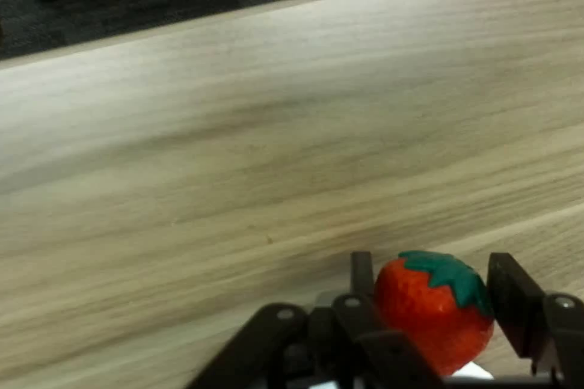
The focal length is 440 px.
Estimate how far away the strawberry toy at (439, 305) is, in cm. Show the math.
Real size ≈ 4.4 cm
Opposite edges: (393, 259), (483, 349)
Size in the image = √((483 - 393)² + (349 - 259)²) = 127 px
Distance from the camera = focal length · real size / size in the image = 440 · 4.4 / 127 = 15.2 cm
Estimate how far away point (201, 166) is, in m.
0.18
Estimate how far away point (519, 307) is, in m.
0.14
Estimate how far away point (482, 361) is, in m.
0.25
